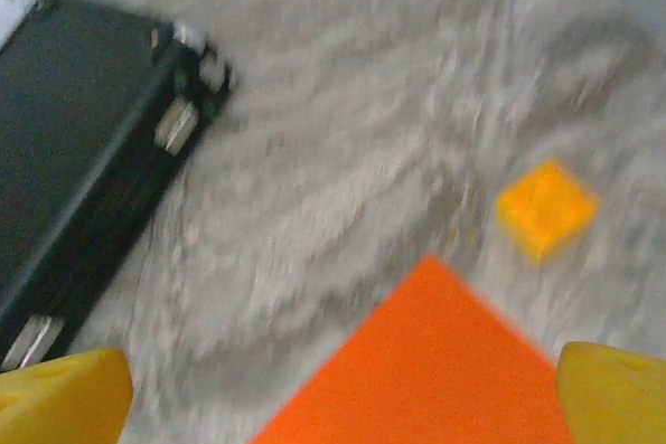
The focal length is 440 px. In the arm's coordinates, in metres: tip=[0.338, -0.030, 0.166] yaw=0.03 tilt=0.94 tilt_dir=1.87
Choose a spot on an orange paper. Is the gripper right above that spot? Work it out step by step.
Orange paper: at (433, 386)
Going straight down, the gripper lands at: (444, 390)
Error right in the picture ≈ -0.005 m
Error up in the picture ≈ 0.002 m
Picture right, in the arm's axes = (cos(yaw), sin(yaw)) = (cos(0.03), sin(0.03)) = (1.000, 0.030)
Picture up, in the arm's axes = (-sin(yaw), cos(yaw)) = (-0.030, 1.000)
Move = error right * picture right + error up * picture up = -0.005 * (1.000, 0.030) + 0.002 * (-0.030, 1.000) = (-0.005, 0.002) m
New position = tip + move = (0.338, -0.030) + (-0.005, 0.002) = (0.333, -0.028) m
Length of the move = sqrt((-0.005)^2 + 0.002^2) = 0.005 m
Lined up (within 0.02 m)? 0.005 < 0.02, so yes
